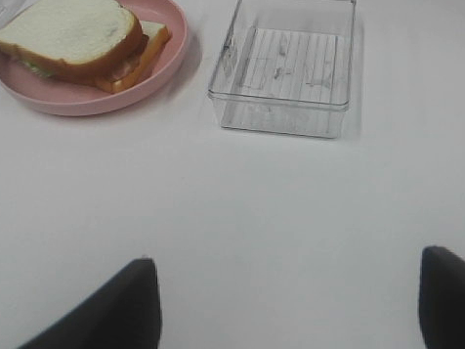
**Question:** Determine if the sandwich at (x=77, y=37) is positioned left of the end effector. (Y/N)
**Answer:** Y.

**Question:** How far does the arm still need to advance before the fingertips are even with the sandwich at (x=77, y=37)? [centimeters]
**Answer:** Approx. 40.4 cm.

